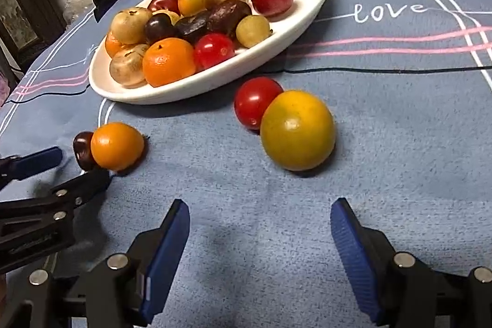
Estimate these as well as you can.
0.02 metres wide hole, the yellow fruit at x=297, y=129 pass or not
a. Yes
b. No
b

what is distance of the red fruit at x=253, y=97 to the camera
a. 0.113 metres
b. 0.163 metres
b

